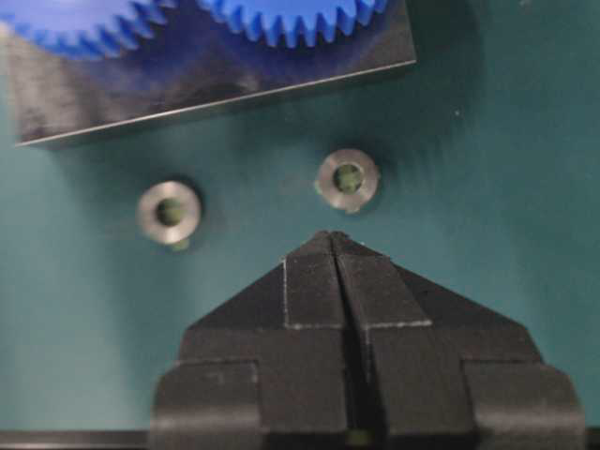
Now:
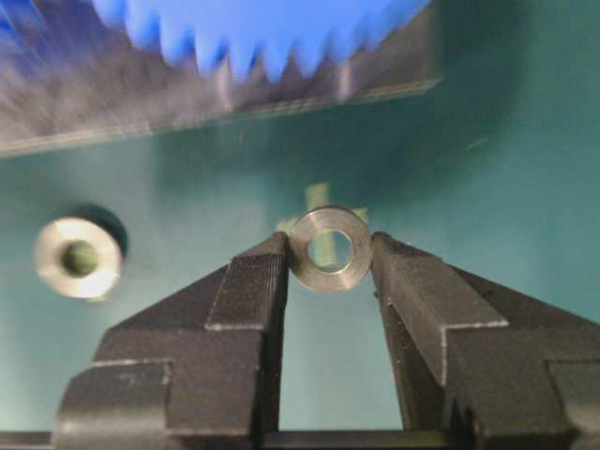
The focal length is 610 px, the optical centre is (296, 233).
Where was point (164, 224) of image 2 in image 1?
[232, 185]
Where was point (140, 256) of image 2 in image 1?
[214, 211]
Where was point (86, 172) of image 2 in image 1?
[176, 148]
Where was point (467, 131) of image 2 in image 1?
[450, 104]
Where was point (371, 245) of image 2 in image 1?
moved
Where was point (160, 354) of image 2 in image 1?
on the gripper
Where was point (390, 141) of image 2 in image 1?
[395, 114]
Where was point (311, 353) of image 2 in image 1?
hidden
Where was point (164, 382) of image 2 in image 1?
on the gripper
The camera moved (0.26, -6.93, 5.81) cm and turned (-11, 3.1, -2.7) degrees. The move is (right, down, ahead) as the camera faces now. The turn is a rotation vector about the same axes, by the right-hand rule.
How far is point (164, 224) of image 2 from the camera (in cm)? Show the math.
Match in image 1: (232, 185)
Lens distortion: small
Without the rotation = (232, 185) rotated by (11, -3.1, 2.7) degrees = (201, 59)
Disparity in y = 59 - 224 = -165 px
Pixels from centre = 59 - 233 = -174 px
Depth = (focal length * move down - pixels from centre * move ahead) / disparity = (610 * (-6.93) - (-174) * 5.81) / (-165) = (-4227.3 - (-1010.94)) / (-165) = -3216.36 / (-165) = 19.5 cm
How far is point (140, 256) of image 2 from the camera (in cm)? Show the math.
Match in image 1: (214, 211)
Lens distortion: small
Without the rotation = (214, 211) rotated by (11, -3.1, 2.7) degrees = (181, 86)
Disparity in y = 86 - 256 = -170 px
Pixels from centre = 86 - 233 = -147 px
Depth = (focal length * move down - pixels from centre * move ahead) / disparity = (610 * (-6.93) - (-147) * 5.81) / (-170) = (-4227.3 - (-854.07)) / (-170) = -3373.23 / (-170) = 19.8 cm
